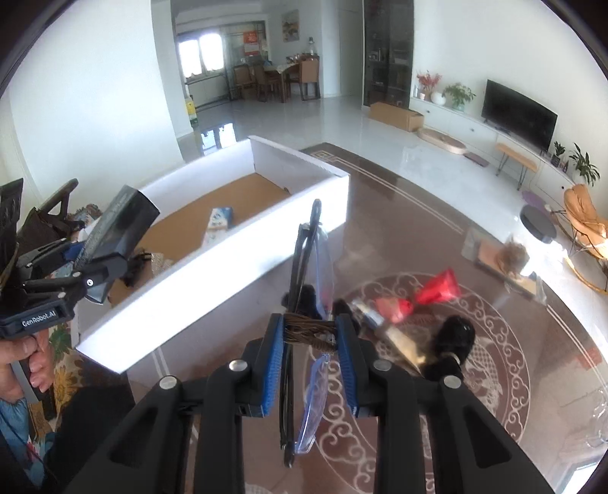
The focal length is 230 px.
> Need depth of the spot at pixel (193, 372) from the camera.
0.267 metres or so.
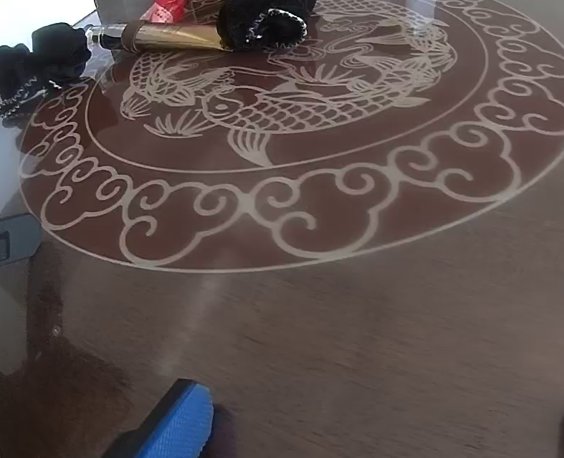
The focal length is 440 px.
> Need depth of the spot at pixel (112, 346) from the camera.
0.142 metres or so.
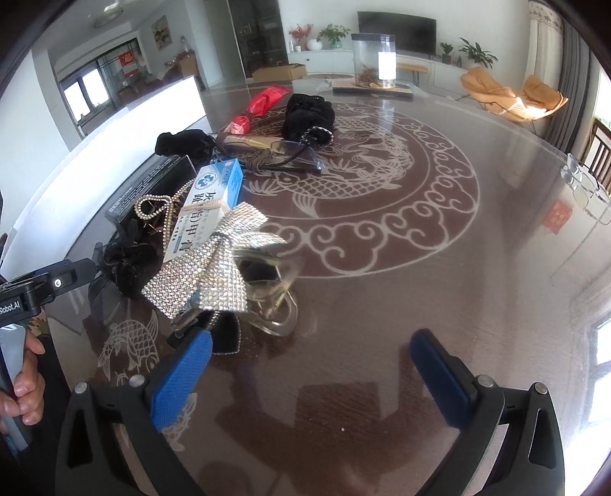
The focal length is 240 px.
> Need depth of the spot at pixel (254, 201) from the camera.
0.199 metres or so.
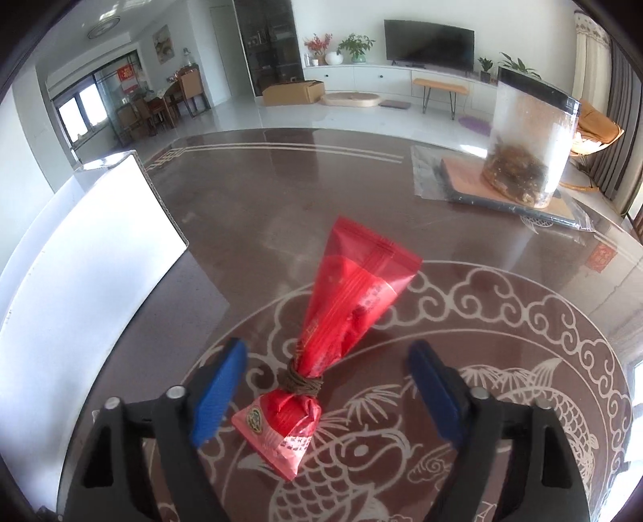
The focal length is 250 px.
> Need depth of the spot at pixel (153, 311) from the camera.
0.161 metres or so.
